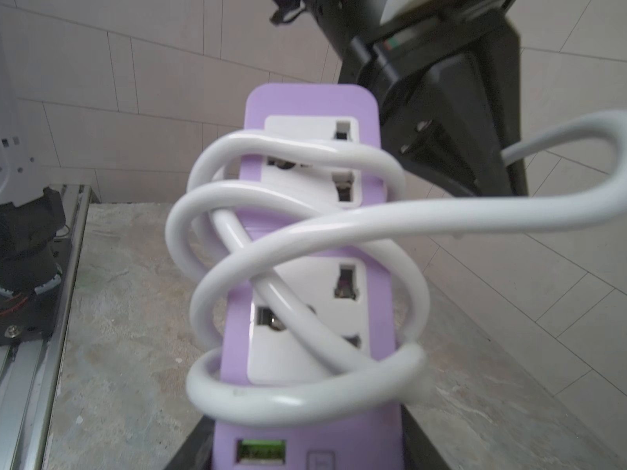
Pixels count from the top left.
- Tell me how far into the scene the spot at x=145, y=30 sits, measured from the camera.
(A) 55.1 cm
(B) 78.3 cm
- (A)
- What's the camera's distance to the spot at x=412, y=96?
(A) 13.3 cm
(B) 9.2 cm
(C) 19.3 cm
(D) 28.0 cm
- (A)
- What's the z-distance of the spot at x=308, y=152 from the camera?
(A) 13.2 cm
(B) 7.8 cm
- (B)
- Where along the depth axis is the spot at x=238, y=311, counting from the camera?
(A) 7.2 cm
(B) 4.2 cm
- (A)
